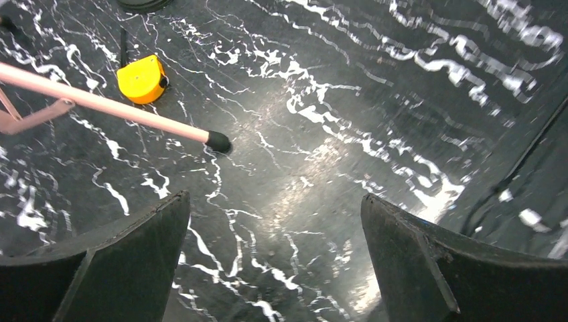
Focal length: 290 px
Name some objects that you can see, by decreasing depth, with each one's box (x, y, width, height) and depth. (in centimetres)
yellow tape measure: [117, 29, 51, 76], 36.5 cm
black round object: [206, 131, 26, 23], 33.1 cm
pink rod with black tip: [0, 62, 230, 90], 32.3 cm

